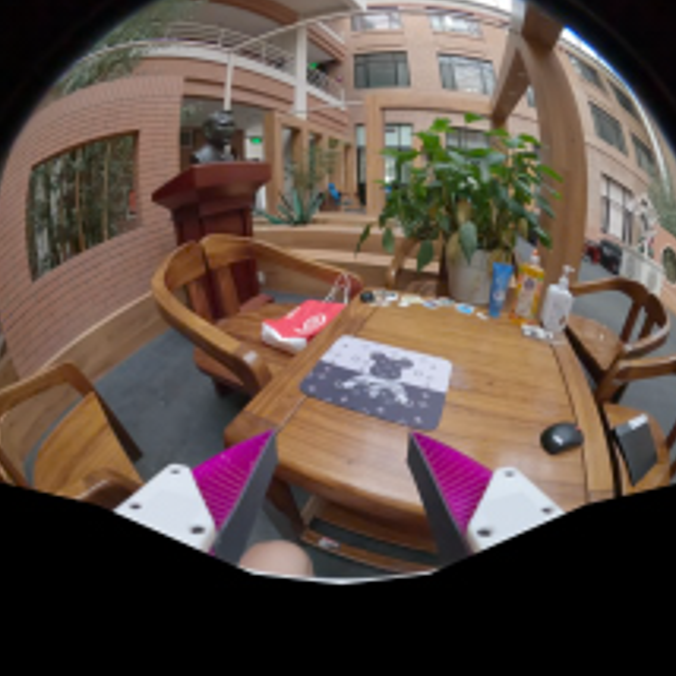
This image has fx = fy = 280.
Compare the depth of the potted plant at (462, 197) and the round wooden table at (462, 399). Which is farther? The potted plant, it's more distant.
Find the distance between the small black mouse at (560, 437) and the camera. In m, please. Approximately 0.312 m.
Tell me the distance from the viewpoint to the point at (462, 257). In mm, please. Its depth is about 1060 mm.
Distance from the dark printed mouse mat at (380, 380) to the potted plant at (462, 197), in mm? Estimated: 924 mm.
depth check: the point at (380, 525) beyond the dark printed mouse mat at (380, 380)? yes
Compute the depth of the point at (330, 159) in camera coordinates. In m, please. About 5.357 m from the camera.
